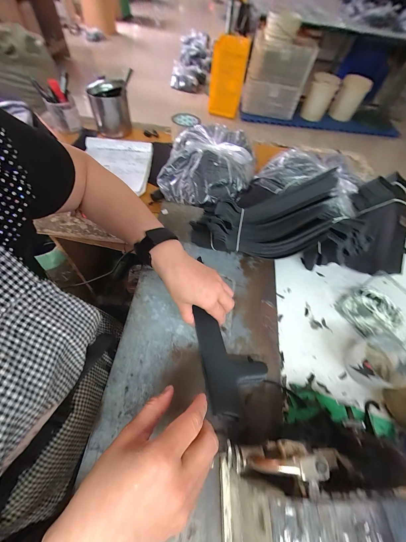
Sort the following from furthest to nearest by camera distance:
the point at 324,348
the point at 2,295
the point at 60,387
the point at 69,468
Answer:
the point at 324,348 > the point at 69,468 > the point at 60,387 > the point at 2,295

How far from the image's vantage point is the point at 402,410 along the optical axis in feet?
0.983

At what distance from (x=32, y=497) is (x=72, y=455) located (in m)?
0.042

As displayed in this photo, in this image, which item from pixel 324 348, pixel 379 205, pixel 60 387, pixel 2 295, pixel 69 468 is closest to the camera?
pixel 2 295

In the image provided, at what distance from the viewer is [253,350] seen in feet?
1.137

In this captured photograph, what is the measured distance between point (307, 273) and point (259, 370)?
226 millimetres

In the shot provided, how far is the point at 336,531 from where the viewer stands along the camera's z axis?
15.4 centimetres

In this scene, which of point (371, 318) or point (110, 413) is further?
point (371, 318)

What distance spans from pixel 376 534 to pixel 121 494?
181 mm

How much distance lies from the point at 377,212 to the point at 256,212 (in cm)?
29.7

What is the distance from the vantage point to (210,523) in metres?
0.246

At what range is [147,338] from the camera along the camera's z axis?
1.123 ft

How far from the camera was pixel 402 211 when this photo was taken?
1.464ft

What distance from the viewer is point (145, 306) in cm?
36.9

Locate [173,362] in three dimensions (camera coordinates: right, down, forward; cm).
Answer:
(-4.4, 13.8, 32.9)

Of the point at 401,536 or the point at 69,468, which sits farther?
the point at 69,468

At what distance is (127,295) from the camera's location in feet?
3.110

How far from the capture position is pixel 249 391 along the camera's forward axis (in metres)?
0.316

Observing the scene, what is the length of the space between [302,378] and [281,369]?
3.3cm

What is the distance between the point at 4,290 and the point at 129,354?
207 mm

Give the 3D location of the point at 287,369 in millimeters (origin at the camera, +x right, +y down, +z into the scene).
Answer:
(132, 153, 340)

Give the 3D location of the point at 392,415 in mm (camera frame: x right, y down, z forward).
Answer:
(276, 210, 317)

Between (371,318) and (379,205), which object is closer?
(371,318)
